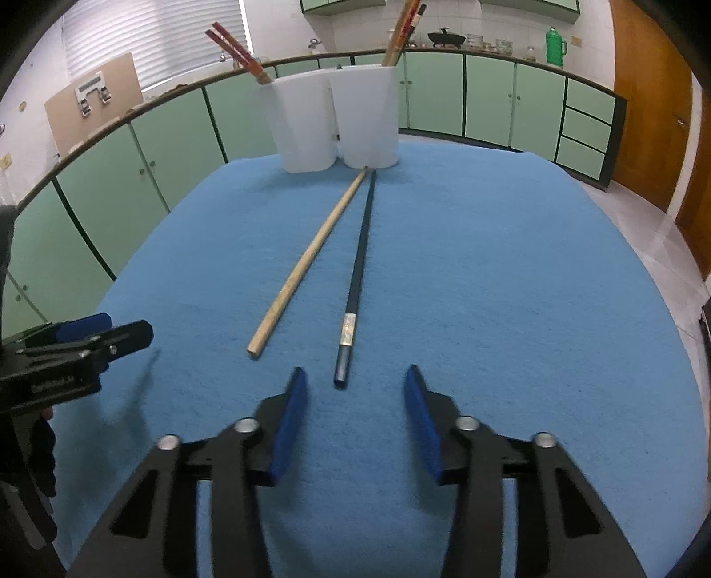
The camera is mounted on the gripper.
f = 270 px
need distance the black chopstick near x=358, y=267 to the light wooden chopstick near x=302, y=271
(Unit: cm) 3.7
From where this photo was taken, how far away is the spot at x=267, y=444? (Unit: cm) 6.9
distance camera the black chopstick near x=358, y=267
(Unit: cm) 17.1
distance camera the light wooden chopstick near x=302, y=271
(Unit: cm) 17.5
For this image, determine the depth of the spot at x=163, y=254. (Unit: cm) 23.3
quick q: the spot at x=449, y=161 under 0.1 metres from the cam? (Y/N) N
